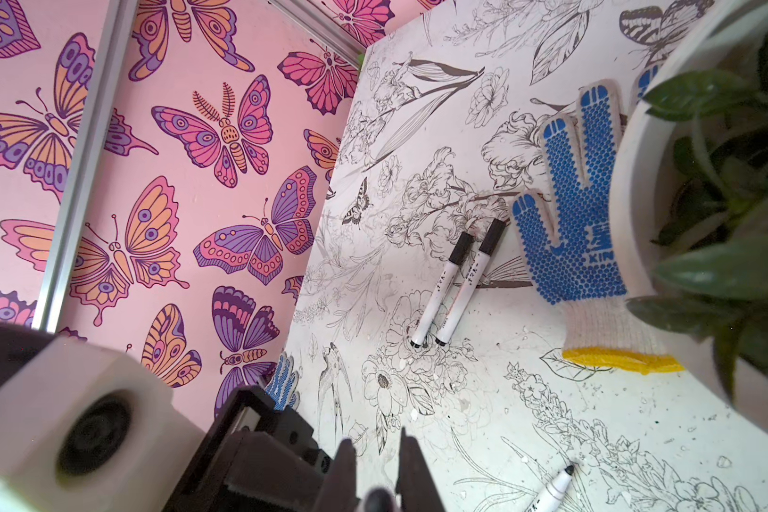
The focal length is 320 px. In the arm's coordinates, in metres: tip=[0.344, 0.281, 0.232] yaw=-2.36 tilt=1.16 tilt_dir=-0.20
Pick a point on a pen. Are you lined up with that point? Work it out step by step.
Pen: pixel (465, 240)
Spot straight below the gripper: (619, 434)
Gap right in the image ≈ -0.093 m
Gap up in the image ≈ 0.177 m
Image right, in the arm's axes = (cos(yaw), sin(yaw)) = (cos(-2.36), sin(-2.36)) = (-0.710, -0.704)
Image up, in the arm's axes = (-sin(yaw), cos(yaw)) = (0.704, -0.710)
Move = gap right × image right + gap up × image up = -0.093 × (-0.710, -0.704) + 0.177 × (0.704, -0.710) = (0.191, -0.060) m
New position = tip + move = (0.344, 0.281) + (0.191, -0.060) = (0.535, 0.221) m
Distance to move = √(0.191² + (-0.060)²) = 0.200 m
Lined up (within 0.02 m)? 0.200 ≥ 0.02, so no
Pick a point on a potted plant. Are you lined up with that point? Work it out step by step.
Potted plant: pixel (725, 181)
Spot straight below the gripper: (619, 434)
Gap right in the image ≈ 0.090 m
Gap up in the image ≈ 0.072 m
Image right, in the arm's axes = (cos(yaw), sin(yaw)) = (cos(-2.36), sin(-2.36)) = (-0.710, -0.704)
Image up, in the arm's axes = (-sin(yaw), cos(yaw)) = (0.704, -0.710)
Move = gap right × image right + gap up × image up = 0.090 × (-0.710, -0.704) + 0.072 × (0.704, -0.710) = (-0.013, -0.114) m
New position = tip + move = (0.344, 0.281) + (-0.013, -0.114) = (0.331, 0.167) m
Distance to move = √((-0.013)² + (-0.114)²) = 0.115 m
Lined up (within 0.02 m)? 0.115 ≥ 0.02, so no
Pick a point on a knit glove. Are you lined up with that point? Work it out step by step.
Knit glove: pixel (562, 222)
Spot straight below the gripper: (619, 434)
Gap right in the image ≈ 0.002 m
Gap up in the image ≈ 0.155 m
Image right, in the arm's axes = (cos(yaw), sin(yaw)) = (cos(-2.36), sin(-2.36)) = (-0.710, -0.704)
Image up, in the arm's axes = (-sin(yaw), cos(yaw)) = (0.704, -0.710)
Move = gap right × image right + gap up × image up = 0.002 × (-0.710, -0.704) + 0.155 × (0.704, -0.710) = (0.108, -0.111) m
New position = tip + move = (0.344, 0.281) + (0.108, -0.111) = (0.452, 0.170) m
Distance to move = √(0.108² + (-0.111)²) = 0.155 m
Lined up (within 0.02 m)? 0.155 ≥ 0.02, so no
